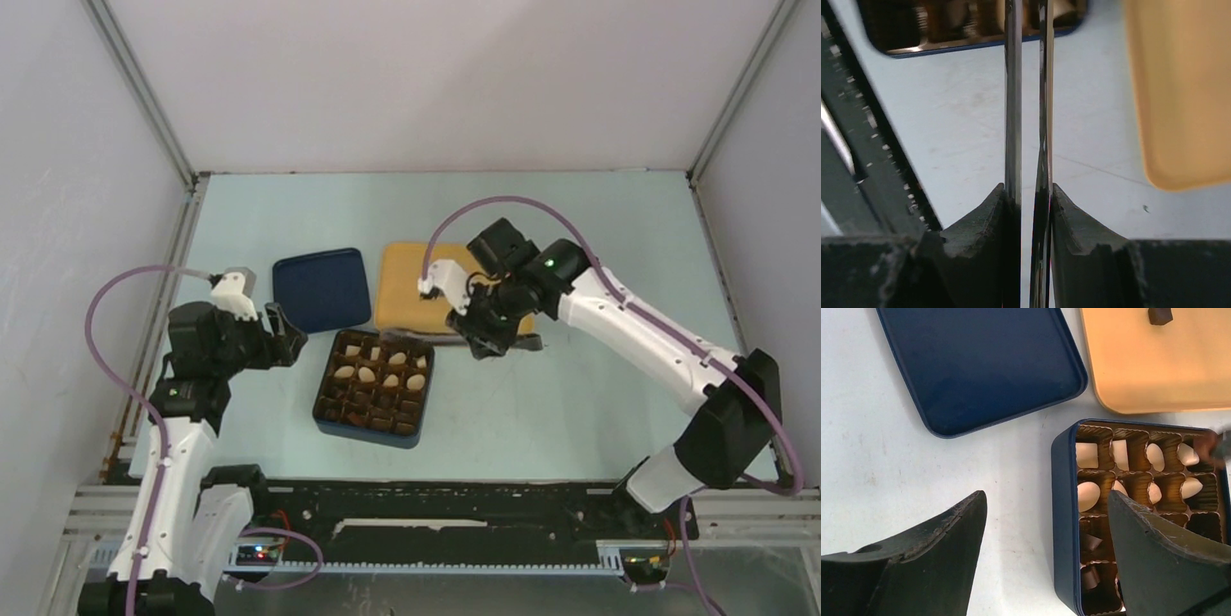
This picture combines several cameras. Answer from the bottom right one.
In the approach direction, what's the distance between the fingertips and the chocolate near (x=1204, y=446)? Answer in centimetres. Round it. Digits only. 13
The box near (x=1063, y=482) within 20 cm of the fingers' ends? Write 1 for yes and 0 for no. 1
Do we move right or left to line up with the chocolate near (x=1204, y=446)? right
